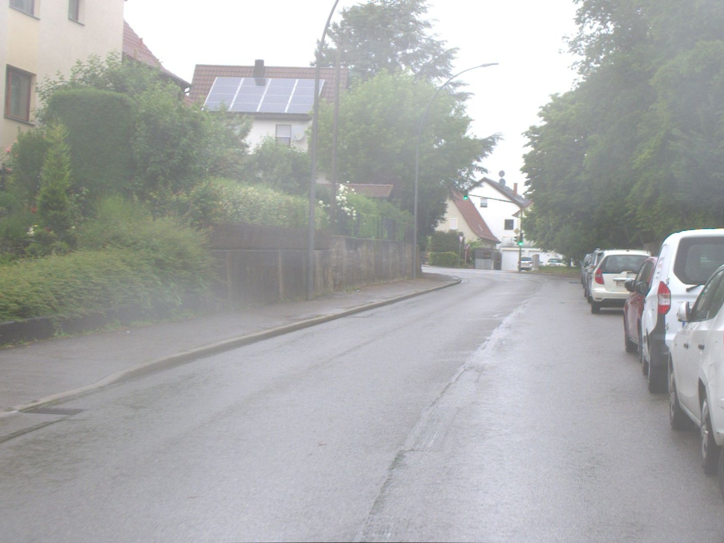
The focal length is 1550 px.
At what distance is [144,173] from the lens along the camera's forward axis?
31854mm

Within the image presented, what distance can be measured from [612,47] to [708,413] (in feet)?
232

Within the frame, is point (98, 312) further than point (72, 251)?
No

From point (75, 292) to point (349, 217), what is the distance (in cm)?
2863

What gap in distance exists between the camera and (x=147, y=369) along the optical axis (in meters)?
18.8

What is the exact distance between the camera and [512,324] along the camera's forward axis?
108 ft

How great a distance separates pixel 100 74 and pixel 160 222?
33.1 ft

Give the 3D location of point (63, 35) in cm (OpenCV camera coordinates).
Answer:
(-811, -637, 4203)

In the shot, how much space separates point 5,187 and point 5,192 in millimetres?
131

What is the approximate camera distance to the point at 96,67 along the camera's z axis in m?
44.0

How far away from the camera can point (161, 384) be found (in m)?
17.5

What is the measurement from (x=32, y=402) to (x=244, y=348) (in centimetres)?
826

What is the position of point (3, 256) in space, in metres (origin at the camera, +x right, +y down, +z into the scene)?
(-5.46, -0.22, 23.57)

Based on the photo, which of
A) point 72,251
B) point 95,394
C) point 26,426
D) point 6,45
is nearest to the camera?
point 26,426

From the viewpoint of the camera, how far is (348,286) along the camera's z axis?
5001 centimetres

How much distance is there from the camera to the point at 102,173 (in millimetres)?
31481

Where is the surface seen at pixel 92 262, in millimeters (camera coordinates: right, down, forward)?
(-4289, -143, 24689)

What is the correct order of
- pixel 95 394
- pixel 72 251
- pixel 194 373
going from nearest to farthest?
pixel 95 394 < pixel 194 373 < pixel 72 251

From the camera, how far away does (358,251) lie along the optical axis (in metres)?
50.3

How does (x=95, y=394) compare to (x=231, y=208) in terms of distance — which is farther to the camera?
(x=231, y=208)

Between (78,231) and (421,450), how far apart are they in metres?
14.5

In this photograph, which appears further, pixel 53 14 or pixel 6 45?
pixel 53 14

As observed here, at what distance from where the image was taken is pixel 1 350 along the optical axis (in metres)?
19.0
